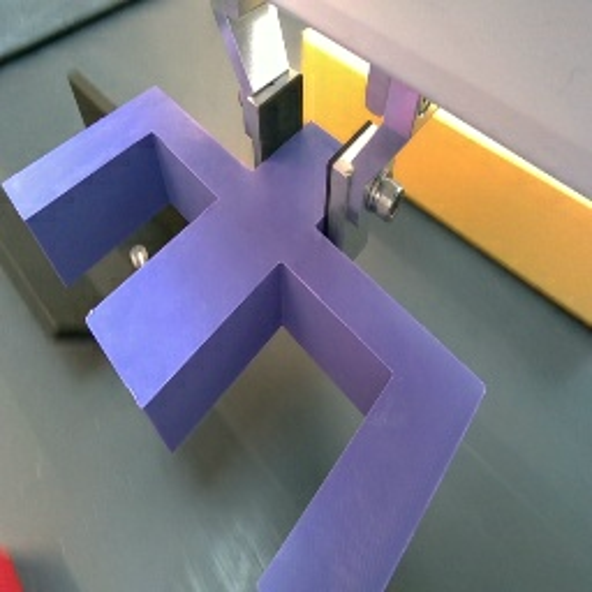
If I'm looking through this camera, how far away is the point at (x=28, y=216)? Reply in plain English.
Depth: 13.2 cm.
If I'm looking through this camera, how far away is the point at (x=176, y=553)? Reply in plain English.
Depth: 15.2 cm.
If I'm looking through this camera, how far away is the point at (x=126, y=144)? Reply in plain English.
Depth: 14.9 cm.
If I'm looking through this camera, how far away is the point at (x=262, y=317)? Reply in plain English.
Depth: 13.1 cm.
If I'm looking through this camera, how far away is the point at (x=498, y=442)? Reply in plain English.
Depth: 17.7 cm.
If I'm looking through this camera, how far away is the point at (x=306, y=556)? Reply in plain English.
Depth: 8.3 cm.
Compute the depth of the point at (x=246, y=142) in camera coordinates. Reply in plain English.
28.0 cm from the camera.
